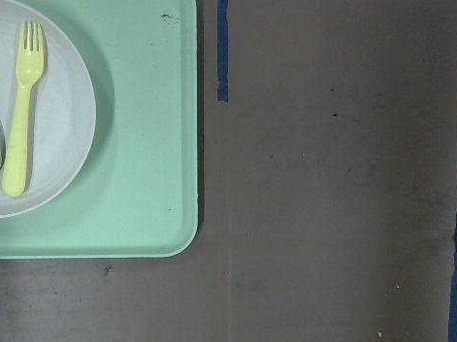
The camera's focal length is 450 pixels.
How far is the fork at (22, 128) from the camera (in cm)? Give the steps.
Real size: about 16.2 cm
Endpoints: (14, 196), (35, 22)
Size in pixels = sqrt((35 - 14)^2 + (196 - 22)^2) = 175 px
Distance from the camera = focal length * real size / size in pixels = 450 * 16.2 / 175 = 41.7 cm
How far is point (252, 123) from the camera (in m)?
0.436
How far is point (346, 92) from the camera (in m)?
0.435
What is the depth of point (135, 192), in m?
0.441
